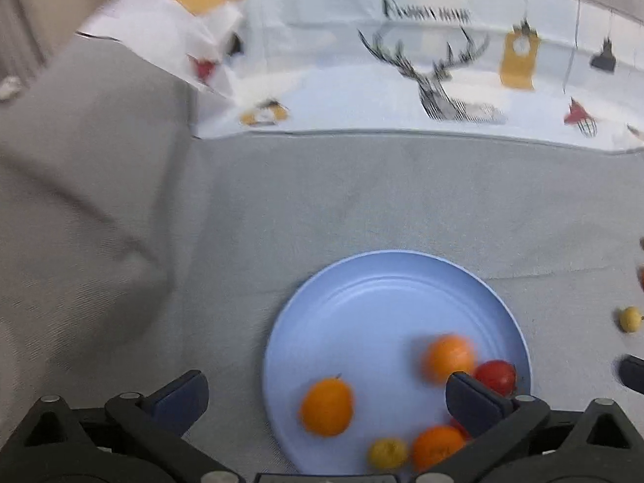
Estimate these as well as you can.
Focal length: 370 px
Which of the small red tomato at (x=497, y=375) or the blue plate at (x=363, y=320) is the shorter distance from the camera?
The small red tomato.
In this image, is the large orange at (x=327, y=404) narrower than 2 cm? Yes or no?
No.
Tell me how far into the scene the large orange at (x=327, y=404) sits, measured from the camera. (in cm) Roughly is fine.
22 cm.
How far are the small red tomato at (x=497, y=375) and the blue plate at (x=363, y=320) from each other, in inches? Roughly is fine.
4 in.
